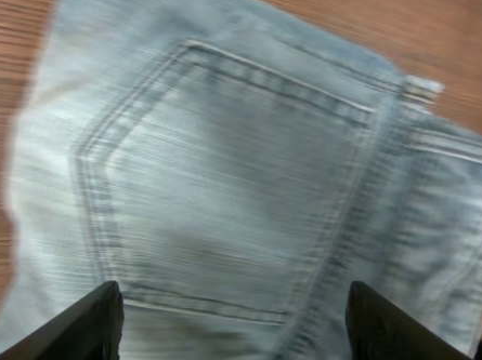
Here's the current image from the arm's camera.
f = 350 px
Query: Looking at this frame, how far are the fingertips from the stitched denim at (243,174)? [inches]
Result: 5.3 inches
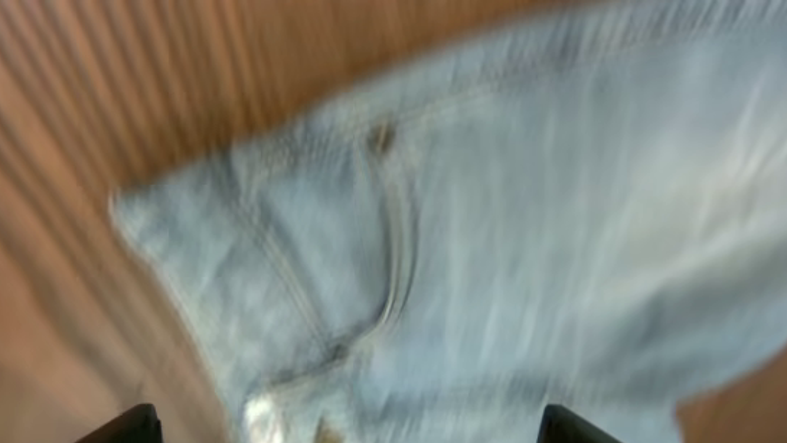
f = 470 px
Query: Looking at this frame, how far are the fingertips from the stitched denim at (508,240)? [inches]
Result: 6.2 inches
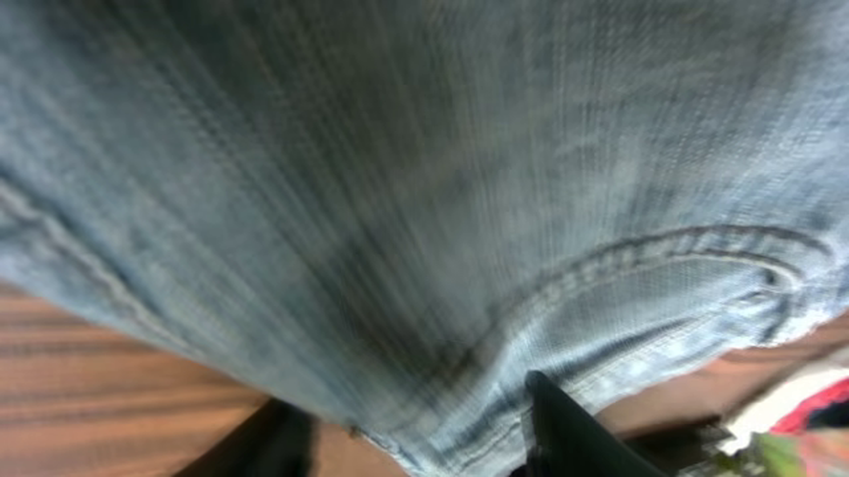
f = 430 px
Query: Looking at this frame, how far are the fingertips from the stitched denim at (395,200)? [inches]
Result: 1.9 inches
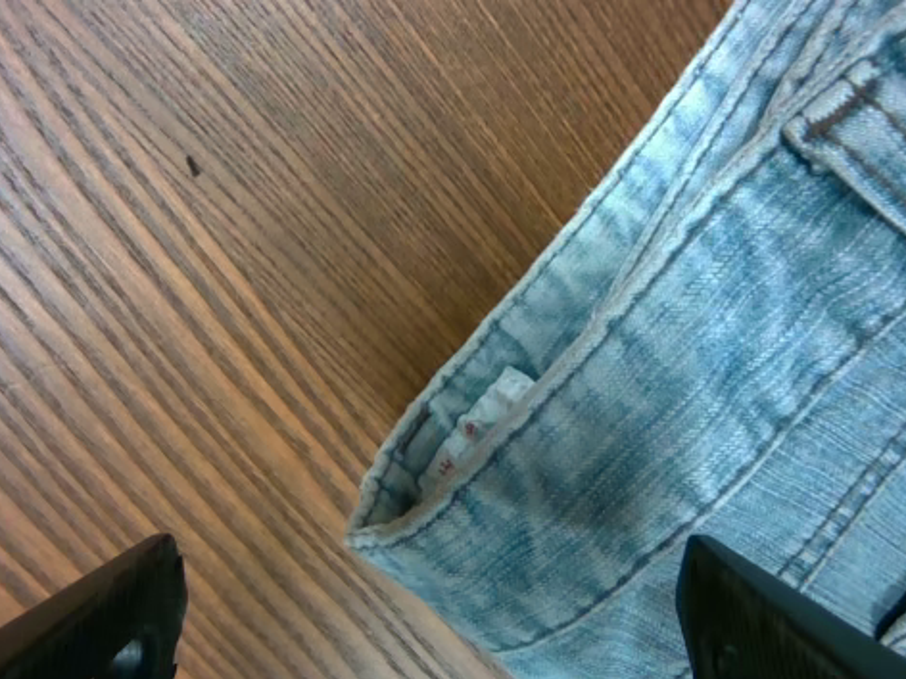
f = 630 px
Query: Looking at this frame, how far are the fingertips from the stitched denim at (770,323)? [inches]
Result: 3.9 inches
